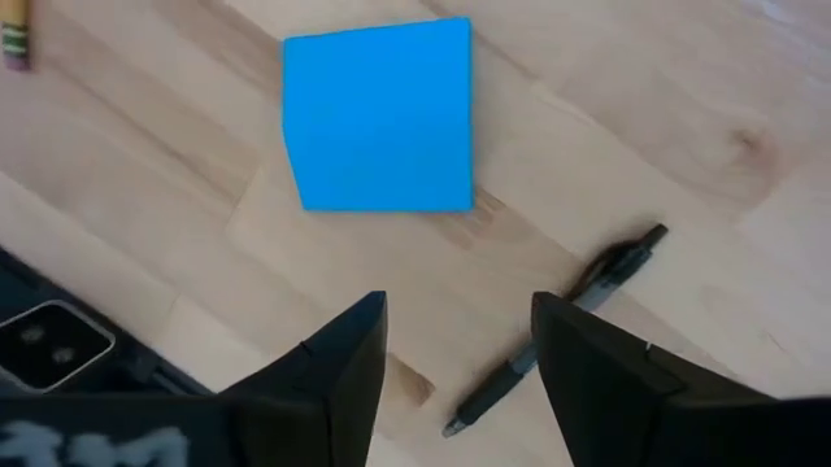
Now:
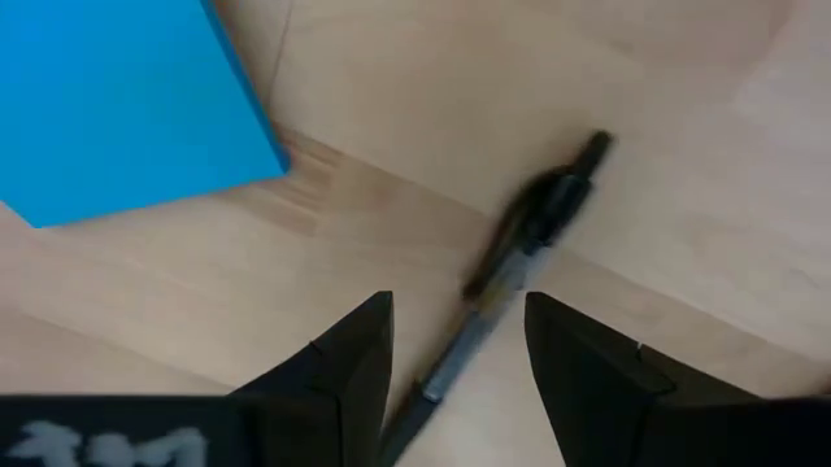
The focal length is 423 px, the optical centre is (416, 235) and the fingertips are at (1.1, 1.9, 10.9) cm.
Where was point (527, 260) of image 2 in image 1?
[601, 293]
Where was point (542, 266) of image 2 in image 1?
[607, 298]
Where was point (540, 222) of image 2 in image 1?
[612, 271]
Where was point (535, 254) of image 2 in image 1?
[606, 290]
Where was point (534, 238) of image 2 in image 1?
[607, 280]
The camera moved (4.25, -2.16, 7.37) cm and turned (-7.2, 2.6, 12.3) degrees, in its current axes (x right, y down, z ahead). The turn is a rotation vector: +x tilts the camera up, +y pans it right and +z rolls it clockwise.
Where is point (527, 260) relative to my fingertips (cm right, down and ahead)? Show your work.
Same point in image 1: (601, 293)
Lens distortion: small
With the camera's turn undone = (601, 293) rotated by (7.2, -2.6, -12.3) degrees = (580, 202)
Shift in y = 202 - 260 = -58 px
Pixels from centre = 202 - 235 = -33 px
Depth = (focal length × move down - pixels from centre × move ahead) / shift = (423 × (-2.16) - (-33) × 7.37) / (-58) = (-913.68 - (-243.21)) / (-58) = -670.47 / (-58) = 11.6 cm
Right of the camera = (x - centre x) × depth / focal length = (527 - 416) × 11.6 / 423 = 3.0 cm
Down from the camera = (y - centre y) × depth / focal length = (260 - 235) × 11.6 / 423 = 0.7 cm
From the fingertips = (right, down, depth) - fingertips = (3.0, 0.7, 11.6) - (1.1, 1.9, 10.9) = (1.9, -1.2, 0.7) cm
Would closing now pinch that exact spot? maybe
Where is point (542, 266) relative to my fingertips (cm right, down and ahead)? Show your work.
Same point in image 1: (607, 298)
Lens distortion: small
With the camera's turn undone = (607, 298) rotated by (7.2, -2.6, -12.3) degrees = (587, 205)
Shift in y = 205 - 266 = -61 px
Pixels from centre = 205 - 235 = -30 px
Depth = (focal length × move down - pixels from centre × move ahead) / shift = (423 × (-2.16) - (-30) × 7.37) / (-61) = (-913.68 - (-221.1)) / (-61) = -692.58 / (-61) = 11.4 cm
Right of the camera = (x - centre x) × depth / focal length = (542 - 416) × 11.4 / 423 = 3.4 cm
Down from the camera = (y - centre y) × depth / focal length = (266 - 235) × 11.4 / 423 = 0.8 cm
From the fingertips = (right, down, depth) - fingertips = (3.4, 0.8, 11.4) - (1.1, 1.9, 10.9) = (2.3, -1.1, 0.5) cm
Would closing now pinch that exact spot? maybe
